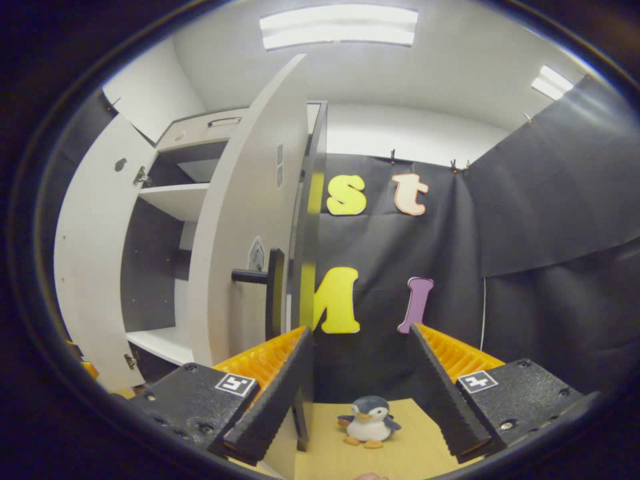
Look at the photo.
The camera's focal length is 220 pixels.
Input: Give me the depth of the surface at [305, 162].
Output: Its depth is about 40.4 cm.
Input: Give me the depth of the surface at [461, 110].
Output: Its depth is about 132.5 cm.
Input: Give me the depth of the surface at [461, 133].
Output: Its depth is about 125.8 cm.
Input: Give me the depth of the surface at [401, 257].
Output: Its depth is about 84.9 cm.
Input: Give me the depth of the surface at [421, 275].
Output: Its depth is about 82.7 cm.
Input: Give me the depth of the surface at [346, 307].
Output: Its depth is about 81.4 cm.
